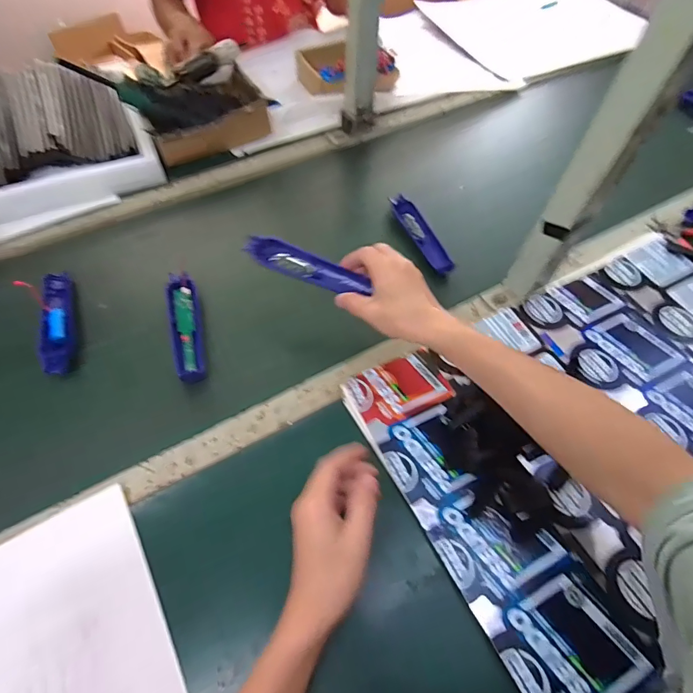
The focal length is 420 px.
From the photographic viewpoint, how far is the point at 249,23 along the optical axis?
986mm

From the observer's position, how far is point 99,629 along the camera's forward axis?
1.228ft

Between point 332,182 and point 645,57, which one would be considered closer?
point 645,57

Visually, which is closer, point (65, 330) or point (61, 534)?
point (61, 534)

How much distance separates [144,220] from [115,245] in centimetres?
6.5

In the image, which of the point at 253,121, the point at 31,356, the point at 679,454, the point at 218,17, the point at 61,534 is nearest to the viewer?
the point at 679,454

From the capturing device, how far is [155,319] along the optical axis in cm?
63.2

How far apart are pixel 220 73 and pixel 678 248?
844 millimetres

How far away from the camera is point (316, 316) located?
78.8cm

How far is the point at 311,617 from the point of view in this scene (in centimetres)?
32.9

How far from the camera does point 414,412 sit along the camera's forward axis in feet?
1.594

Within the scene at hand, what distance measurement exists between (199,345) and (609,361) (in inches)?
20.13

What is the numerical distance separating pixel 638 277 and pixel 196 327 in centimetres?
61.5

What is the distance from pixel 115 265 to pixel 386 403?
0.445m

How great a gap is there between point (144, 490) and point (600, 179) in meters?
0.565

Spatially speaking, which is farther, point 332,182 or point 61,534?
point 332,182

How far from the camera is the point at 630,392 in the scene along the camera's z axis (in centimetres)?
50.9

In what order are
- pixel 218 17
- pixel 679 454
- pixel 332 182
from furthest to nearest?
pixel 218 17, pixel 332 182, pixel 679 454

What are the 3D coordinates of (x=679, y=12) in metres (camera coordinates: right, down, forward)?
(0.249, -0.251, 0.320)

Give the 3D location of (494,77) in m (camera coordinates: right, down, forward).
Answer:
(0.330, -0.602, 0.938)

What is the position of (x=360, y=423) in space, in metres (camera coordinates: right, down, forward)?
(0.015, 0.087, 0.479)

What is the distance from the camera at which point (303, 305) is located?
78.1 centimetres

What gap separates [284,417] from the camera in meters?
0.486
